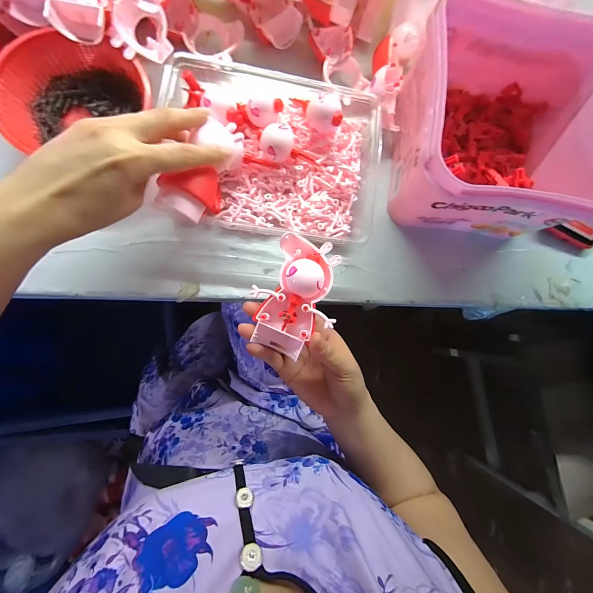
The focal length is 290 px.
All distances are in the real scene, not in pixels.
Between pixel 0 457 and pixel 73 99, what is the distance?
92.3 centimetres

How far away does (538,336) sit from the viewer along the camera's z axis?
0.894 meters

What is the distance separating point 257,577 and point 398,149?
0.423 meters

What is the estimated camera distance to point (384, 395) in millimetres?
1072

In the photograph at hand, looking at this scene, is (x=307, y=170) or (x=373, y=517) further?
(x=307, y=170)

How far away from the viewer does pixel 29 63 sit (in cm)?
27.6

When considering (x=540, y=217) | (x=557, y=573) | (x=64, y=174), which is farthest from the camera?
(x=557, y=573)

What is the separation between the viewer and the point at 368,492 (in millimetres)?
279

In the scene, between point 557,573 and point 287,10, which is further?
point 557,573

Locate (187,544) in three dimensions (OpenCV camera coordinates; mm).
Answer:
(-83, 190, 218)

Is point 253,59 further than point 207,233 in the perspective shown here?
Yes

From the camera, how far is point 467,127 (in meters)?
0.340

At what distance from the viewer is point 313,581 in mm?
201

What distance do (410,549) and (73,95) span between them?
1.736 feet

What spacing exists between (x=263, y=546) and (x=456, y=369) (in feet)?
3.574

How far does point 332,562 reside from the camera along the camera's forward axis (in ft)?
0.702

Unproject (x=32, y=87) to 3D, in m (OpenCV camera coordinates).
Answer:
(-0.266, -0.211, 0.288)

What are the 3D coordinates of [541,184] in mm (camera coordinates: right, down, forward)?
(291, -133, 339)

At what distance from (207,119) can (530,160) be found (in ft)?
1.244

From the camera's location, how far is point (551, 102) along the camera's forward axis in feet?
1.093

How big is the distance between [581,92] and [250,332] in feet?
1.387

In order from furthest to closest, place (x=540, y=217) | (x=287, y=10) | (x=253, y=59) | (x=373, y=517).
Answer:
1. (x=253, y=59)
2. (x=287, y=10)
3. (x=540, y=217)
4. (x=373, y=517)

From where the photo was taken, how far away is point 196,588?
19.3cm
